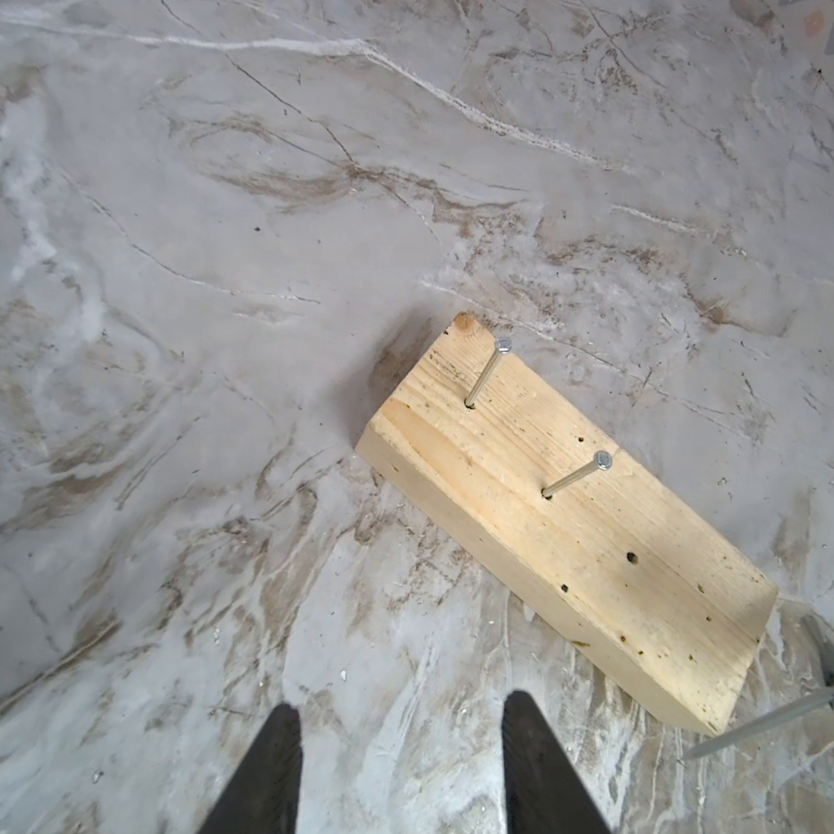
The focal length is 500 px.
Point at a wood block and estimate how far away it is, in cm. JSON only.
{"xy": [607, 543], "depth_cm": 23.1}
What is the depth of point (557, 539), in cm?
22.6
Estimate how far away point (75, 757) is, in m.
0.20
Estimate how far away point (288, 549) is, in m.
0.24
